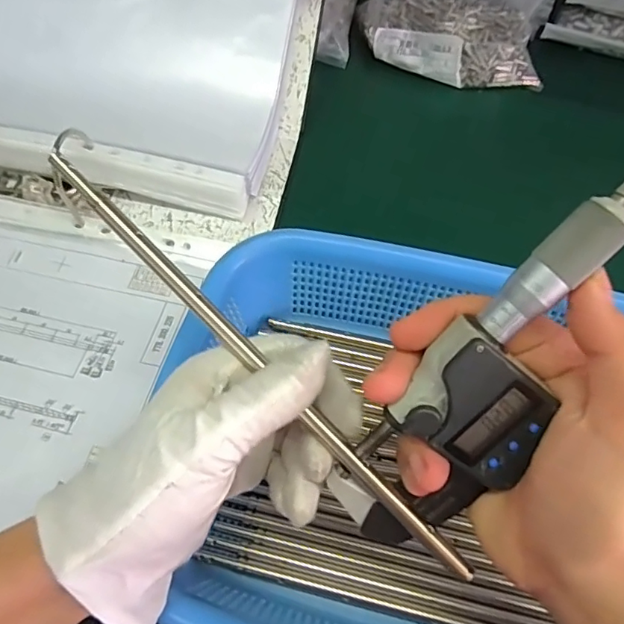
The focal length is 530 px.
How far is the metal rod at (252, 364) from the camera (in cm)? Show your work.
Edges: (53, 170), (470, 566)
Real span: about 22.5 cm
Span in pixels = sqrt((470 - 53)^2 + (566 - 170)^2) = 575 px
Depth = focal length * real span / span in pixels = 530 * 22.5 / 575 = 20.7 cm
